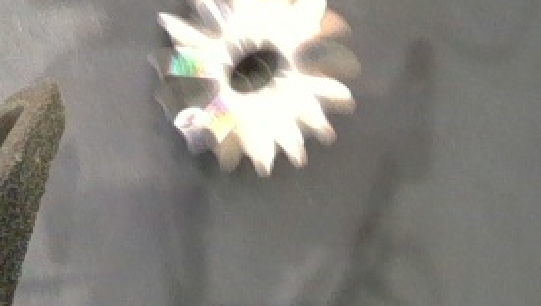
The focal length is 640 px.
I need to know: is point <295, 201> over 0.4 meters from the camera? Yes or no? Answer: No
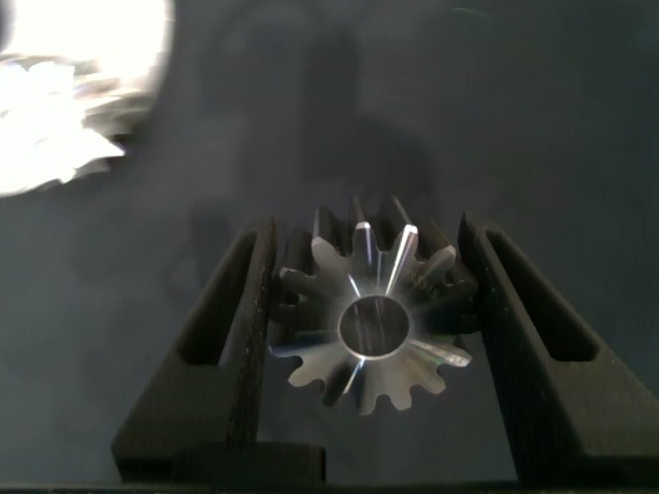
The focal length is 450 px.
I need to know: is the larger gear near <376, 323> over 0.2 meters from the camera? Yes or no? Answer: No
